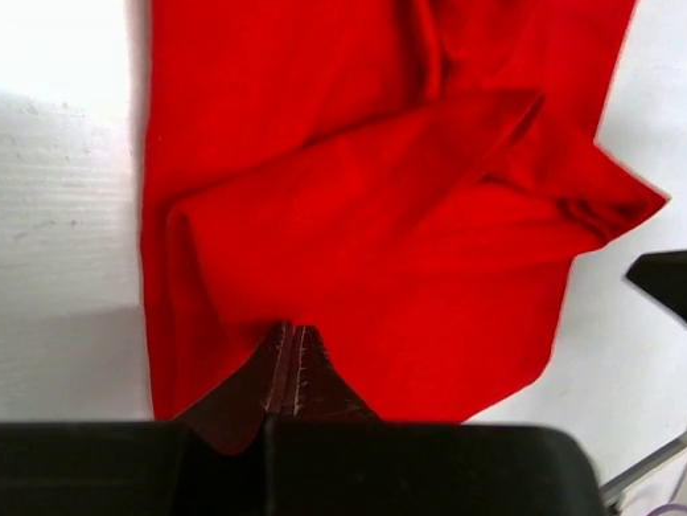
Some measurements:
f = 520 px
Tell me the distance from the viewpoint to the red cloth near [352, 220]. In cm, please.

Close to 16.5 centimeters.

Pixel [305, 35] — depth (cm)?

I'd estimate 16.0 centimeters.

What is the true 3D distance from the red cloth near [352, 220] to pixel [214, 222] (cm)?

4.3 centimeters

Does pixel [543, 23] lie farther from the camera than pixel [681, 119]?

No.

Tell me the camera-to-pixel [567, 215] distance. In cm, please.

About 24.5 centimeters from the camera.

